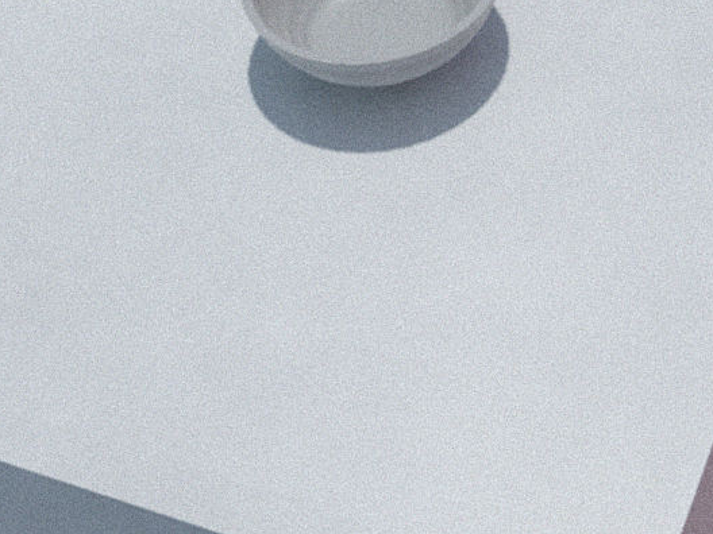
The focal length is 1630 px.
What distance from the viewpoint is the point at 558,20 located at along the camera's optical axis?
49.7 cm

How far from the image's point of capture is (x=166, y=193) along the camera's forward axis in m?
0.475

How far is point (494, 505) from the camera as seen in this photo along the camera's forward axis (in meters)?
0.394

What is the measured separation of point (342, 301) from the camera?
44.0cm

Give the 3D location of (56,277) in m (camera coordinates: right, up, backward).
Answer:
(-0.085, -0.003, -0.461)

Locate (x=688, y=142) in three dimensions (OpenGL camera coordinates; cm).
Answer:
(9.3, 3.5, -45.9)

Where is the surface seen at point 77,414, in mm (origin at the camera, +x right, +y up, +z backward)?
(-73, -39, -429)

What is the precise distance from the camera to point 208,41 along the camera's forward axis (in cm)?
51.4

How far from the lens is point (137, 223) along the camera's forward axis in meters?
0.469

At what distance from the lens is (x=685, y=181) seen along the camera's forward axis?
0.450 metres

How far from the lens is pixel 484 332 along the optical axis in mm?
427

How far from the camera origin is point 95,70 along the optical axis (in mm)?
513
